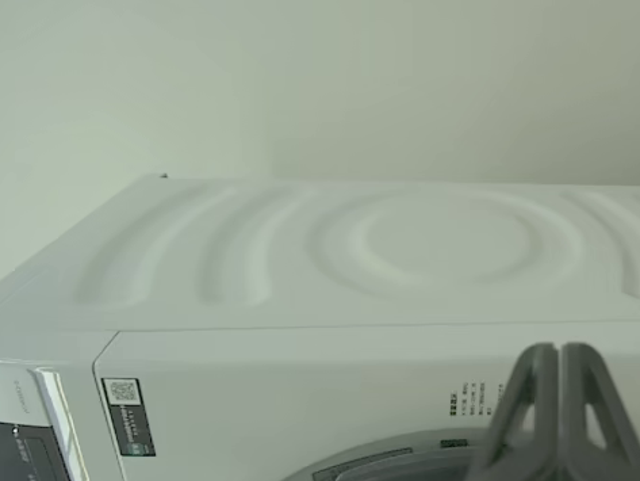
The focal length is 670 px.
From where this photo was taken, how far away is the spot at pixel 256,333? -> Approximately 47.5 centimeters.
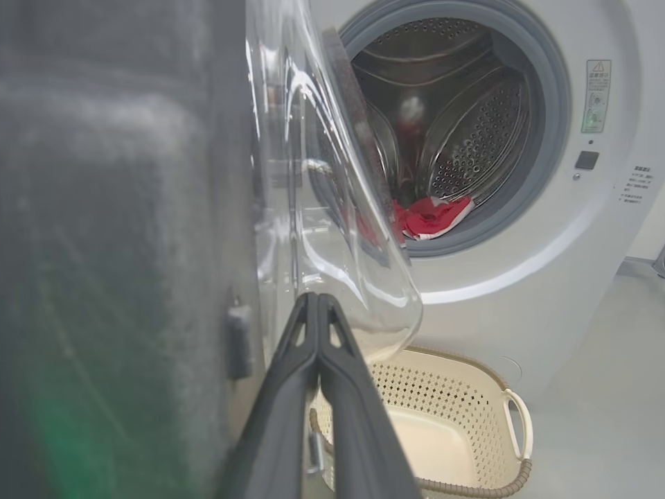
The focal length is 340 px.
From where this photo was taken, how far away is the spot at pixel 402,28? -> Approximately 36.5 centimeters.
